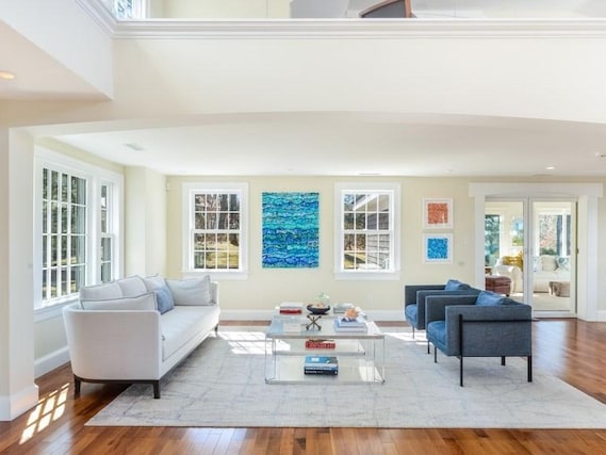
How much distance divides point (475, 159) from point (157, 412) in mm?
4558

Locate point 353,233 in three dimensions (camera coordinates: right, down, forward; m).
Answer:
(0.85, 0.11, 7.00)

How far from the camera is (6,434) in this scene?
9.25 feet

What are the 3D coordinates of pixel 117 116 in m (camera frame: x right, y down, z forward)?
(-1.34, -0.80, 2.96)

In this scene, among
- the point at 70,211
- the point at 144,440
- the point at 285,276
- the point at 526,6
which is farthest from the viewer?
the point at 285,276

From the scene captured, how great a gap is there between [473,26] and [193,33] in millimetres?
1973

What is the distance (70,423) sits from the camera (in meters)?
3.01

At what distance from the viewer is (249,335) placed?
18.7ft

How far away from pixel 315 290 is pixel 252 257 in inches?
46.5

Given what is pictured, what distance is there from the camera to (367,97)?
293cm

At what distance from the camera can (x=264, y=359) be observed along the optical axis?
14.9 feet

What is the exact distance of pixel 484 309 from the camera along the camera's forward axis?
150 inches

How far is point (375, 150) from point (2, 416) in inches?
166

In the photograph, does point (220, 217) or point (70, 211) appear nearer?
point (70, 211)

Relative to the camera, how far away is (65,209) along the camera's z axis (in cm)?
465

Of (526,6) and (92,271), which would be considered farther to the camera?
(92,271)

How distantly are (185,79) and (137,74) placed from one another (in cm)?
35

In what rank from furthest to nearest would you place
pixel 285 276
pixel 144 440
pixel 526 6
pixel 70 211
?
pixel 285 276 → pixel 70 211 → pixel 526 6 → pixel 144 440

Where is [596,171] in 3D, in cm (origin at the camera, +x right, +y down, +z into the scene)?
(444, -85, 631)

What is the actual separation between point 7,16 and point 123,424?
2.66 metres

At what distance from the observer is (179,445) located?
2.72 m

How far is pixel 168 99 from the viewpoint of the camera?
2945mm

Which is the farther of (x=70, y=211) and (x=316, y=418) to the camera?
(x=70, y=211)
